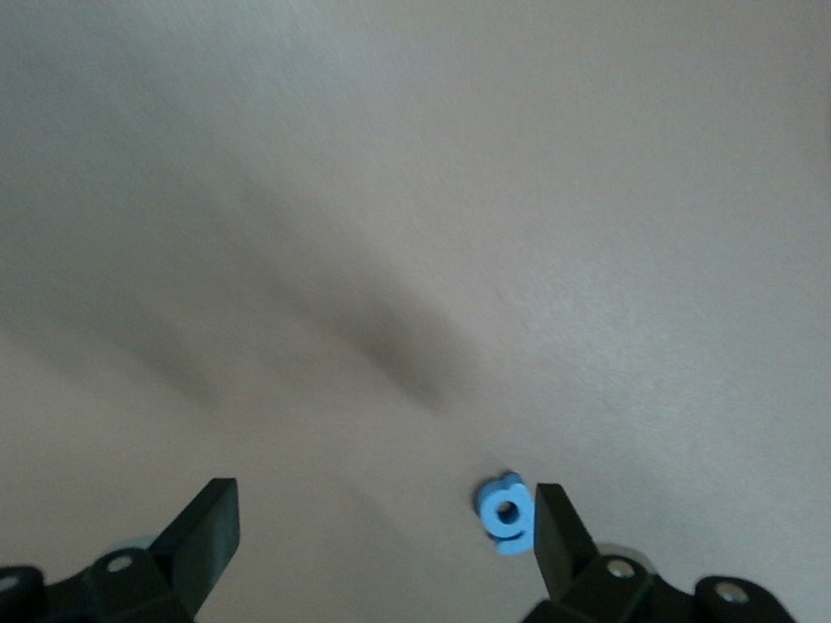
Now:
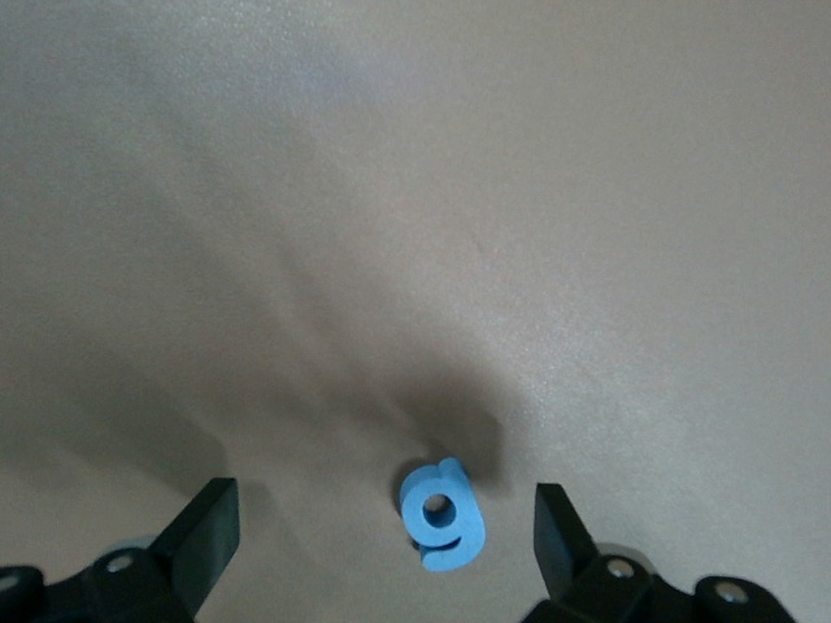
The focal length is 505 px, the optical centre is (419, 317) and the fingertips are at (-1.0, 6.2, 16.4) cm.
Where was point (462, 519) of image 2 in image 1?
[524, 518]
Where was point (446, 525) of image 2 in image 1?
[512, 522]
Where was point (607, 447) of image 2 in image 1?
[625, 450]
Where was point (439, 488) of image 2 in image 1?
[506, 497]
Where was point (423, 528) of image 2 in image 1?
[497, 525]
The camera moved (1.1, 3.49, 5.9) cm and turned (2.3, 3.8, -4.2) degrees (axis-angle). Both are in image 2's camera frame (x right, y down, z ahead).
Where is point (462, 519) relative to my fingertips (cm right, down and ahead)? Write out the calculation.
Same point in image 1: (524, 518)
Lens distortion: small
Without the rotation = (524, 518) rotated by (-2.3, -3.8, 4.2) degrees = (475, 546)
Parallax in y = 546 - 519 = 27 px
Pixels from centre = 546 - 317 = 229 px
Depth = (focal length · move down - pixels from centre · move ahead) / parallax = (505 · 3.49 - 229 · 5.9) / 27 = (1762.45 - 1351.1) / 27 = 411.35 / 27 = 15.2 cm
Right of the camera = (x - centre x) · depth / focal length = (462 - 419) · 15.2 / 505 = 1.3 cm
Down from the camera = (y - centre y) · depth / focal length = (519 - 317) · 15.2 / 505 = 6.1 cm
From the fingertips = (right, down, depth) - fingertips = (1.3, 6.1, 15.2) - (-1.0, 6.2, 16.4) = (2.3, -0.1, -1.2) cm
Between the fingers? maybe
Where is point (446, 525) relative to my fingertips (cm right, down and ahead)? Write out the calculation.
Same point in image 1: (512, 522)
Lens distortion: small, but the parallax is too slight for a reliable depth
Depth ≈ 15.6 cm
Right of the camera = (x - centre x) · depth / focal length = (446 - 419) · 15.6 / 505 = 0.8 cm
Down from the camera = (y - centre y) · depth / focal length = (525 - 317) · 15.6 / 505 = 6.4 cm
From the fingertips = (right, down, depth) - fingertips = (0.8, 6.4, 15.6) - (-1.0, 6.2, 16.4) = (1.8, 0.2, -0.8) cm
Between the fingers? yes
